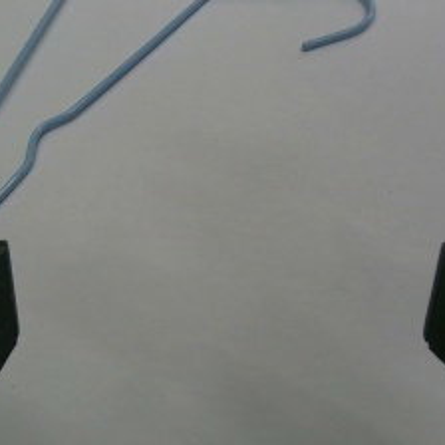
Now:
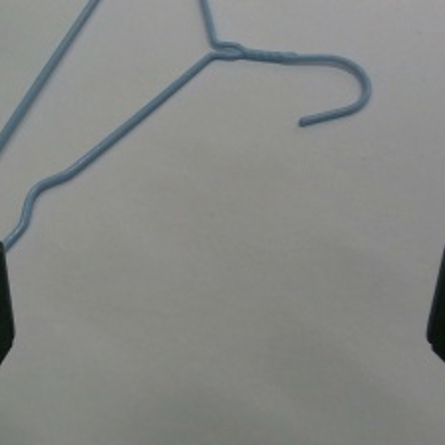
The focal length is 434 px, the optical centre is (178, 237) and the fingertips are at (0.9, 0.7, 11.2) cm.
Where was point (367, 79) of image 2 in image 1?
[369, 1]
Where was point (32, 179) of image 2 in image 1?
[36, 121]
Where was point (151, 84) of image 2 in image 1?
[151, 25]
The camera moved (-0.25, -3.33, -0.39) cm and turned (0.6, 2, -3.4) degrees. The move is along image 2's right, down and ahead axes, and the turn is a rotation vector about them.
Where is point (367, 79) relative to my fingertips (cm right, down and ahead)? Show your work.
In image 1: (369, 1)
Lens distortion: small
With the camera's turn undone = (369, 1) rotated by (-0.6, -2, 3.4) degrees = (363, 21)
Disparity in y = 21 - 79 = -58 px
Pixels from centre = 21 - 237 = -216 px
Depth = (focal length * move down - pixels from centre * move ahead) / disparity = (434 * (-3.33) - (-216) * (-0.39)) / (-58) = (-1445.22 - 84.24) / (-58) = -1529.46 / (-58) = 26.4 cm
Right of the camera = (x - centre x) * depth / focal length = (367 - 178) * 26.4 / 434 = 11.5 cm
Down from the camera = (y - centre y) * depth / focal length = (79 - 237) * 26.4 / 434 = -9.6 cm
From the fingertips = (right, down, depth) - fingertips = (11.5, -9.6, 26.4) - (0.9, 0.7, 11.2) = (10.6, -10.3, 15.2) cm
Between the fingers? no
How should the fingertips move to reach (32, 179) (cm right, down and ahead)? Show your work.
In image 1: (36, 121)
Lens distortion: small
With the camera's turn undone = (36, 121) rotated by (-0.6, -2, 3.4) degrees = (27, 116)
Disparity in y = 116 - 179 = -63 px
Pixels from centre = 116 - 237 = -121 px
Depth = (focal length * move down - pixels from centre * move ahead) / disparity = (434 * (-3.33) - (-121) * (-0.39)) / (-63) = (-1445.22 - 47.19) / (-63) = -1492.41 / (-63) = 23.7 cm
Right of the camera = (x - centre x) * depth / focal length = (32 - 178) * 23.7 / 434 = -8.0 cm
Down from the camera = (y - centre y) * depth / focal length = (179 - 237) * 23.7 / 434 = -3.2 cm
From the fingertips = (right, down, depth) - fingertips = (-8.0, -3.2, 23.7) - (0.9, 0.7, 11.2) = (-8.9, -3.9, 12.5) cm
Between the fingers? no
